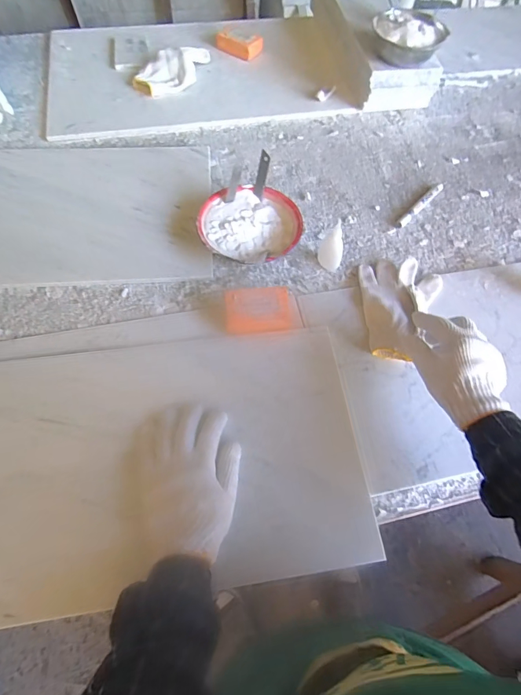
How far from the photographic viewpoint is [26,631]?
100.6 centimetres

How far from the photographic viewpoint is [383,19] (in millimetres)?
715

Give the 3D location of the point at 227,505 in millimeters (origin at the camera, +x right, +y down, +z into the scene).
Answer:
(-37, 178, 417)

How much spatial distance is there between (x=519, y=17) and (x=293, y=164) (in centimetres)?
82.9

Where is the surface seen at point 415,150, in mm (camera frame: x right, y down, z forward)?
(320, -405, 758)

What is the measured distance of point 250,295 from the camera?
1.767ft

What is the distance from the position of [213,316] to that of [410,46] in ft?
2.057

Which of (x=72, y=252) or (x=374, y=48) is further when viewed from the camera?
(x=374, y=48)

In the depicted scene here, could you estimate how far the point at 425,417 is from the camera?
498 mm

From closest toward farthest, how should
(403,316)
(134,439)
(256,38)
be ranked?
(134,439) < (403,316) < (256,38)

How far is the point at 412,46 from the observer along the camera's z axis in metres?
0.678

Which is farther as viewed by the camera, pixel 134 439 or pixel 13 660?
pixel 13 660

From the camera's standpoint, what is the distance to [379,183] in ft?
2.334

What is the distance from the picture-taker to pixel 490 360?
0.419m

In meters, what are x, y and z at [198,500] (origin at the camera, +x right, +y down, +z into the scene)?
(-0.066, 0.165, 0.396)

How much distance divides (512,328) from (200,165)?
1.955ft

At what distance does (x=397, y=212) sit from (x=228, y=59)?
21.30 inches

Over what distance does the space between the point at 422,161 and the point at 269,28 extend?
0.513m

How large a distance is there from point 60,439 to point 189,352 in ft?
0.633

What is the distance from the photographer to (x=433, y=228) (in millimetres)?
664

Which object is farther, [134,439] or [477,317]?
[477,317]

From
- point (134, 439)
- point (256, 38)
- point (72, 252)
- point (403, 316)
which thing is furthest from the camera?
point (256, 38)

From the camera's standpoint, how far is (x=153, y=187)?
2.140ft
